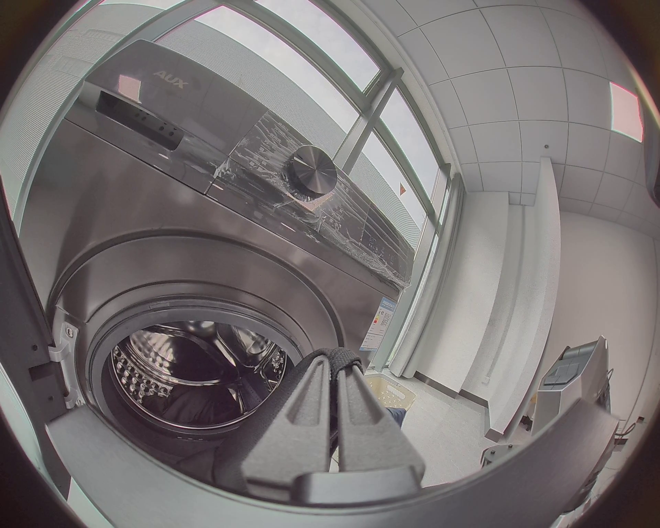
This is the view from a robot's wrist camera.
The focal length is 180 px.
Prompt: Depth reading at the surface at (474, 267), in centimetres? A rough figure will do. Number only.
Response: 186

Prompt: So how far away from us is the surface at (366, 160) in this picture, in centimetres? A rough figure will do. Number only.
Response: 122

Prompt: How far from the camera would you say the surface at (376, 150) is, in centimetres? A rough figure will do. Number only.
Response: 127

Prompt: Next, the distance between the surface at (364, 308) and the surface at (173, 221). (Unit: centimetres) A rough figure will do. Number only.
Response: 28

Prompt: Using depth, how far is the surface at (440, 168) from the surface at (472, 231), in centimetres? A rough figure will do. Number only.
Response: 99

